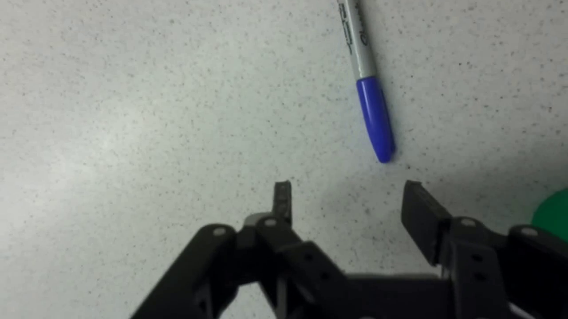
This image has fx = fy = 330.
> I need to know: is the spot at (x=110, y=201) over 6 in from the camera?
yes
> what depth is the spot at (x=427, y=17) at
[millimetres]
182 mm
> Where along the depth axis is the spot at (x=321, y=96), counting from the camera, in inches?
8.0 in
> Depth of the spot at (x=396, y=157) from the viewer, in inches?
7.8 in
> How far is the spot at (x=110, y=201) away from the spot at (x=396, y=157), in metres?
0.215 m
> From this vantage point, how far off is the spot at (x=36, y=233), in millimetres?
279 mm
